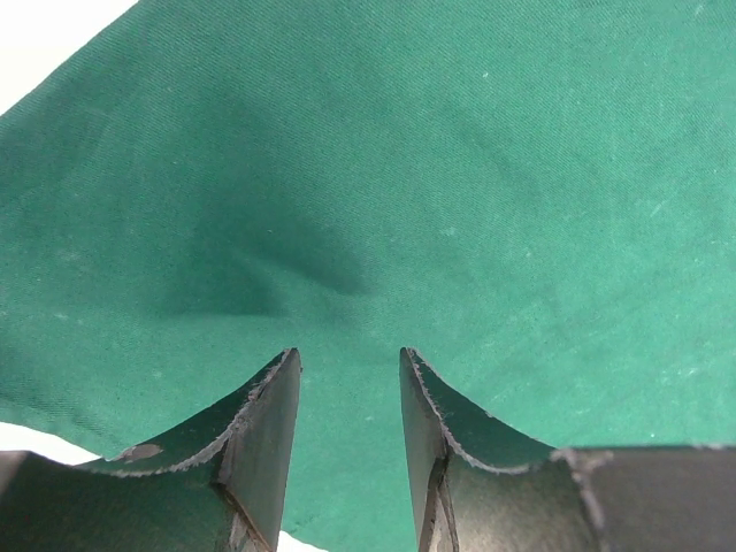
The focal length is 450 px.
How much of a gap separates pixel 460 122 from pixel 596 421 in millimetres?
224

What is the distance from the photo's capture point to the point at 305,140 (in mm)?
130

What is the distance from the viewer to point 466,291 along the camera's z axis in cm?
18.3

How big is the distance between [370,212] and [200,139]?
0.185ft

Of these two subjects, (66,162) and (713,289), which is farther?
(713,289)

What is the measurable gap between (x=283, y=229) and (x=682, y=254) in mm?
185

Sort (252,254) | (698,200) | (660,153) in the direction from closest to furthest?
(252,254)
(660,153)
(698,200)

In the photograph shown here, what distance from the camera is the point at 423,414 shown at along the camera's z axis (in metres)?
0.09

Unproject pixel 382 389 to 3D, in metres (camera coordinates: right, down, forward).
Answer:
(0.003, 0.050, 0.203)

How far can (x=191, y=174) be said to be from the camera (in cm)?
12.6

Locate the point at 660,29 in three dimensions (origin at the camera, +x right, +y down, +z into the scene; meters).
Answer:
(0.091, -0.080, 0.141)

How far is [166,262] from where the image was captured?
0.457ft

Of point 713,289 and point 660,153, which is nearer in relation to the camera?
point 660,153

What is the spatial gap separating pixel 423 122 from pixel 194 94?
0.07m

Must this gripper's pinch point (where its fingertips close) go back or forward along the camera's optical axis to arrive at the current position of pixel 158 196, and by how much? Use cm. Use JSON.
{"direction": "back", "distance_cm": 2.1}

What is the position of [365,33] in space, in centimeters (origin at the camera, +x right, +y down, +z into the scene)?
(-0.3, -6.5, 11.7)

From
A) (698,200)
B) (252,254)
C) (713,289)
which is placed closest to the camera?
(252,254)

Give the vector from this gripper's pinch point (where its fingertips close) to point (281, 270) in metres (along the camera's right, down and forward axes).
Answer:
(-0.024, -0.027, 0.005)

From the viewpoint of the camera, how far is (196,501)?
0.185 ft

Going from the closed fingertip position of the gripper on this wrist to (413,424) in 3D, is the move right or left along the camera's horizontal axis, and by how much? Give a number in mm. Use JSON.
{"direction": "right", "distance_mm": 17}

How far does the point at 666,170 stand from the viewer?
0.18 m

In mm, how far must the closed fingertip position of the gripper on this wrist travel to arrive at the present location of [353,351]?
37

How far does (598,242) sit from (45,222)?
0.20 m

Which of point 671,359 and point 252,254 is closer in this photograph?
point 252,254

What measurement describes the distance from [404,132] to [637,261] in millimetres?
133

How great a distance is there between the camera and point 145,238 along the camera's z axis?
5.24 inches

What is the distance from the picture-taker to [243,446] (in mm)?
78
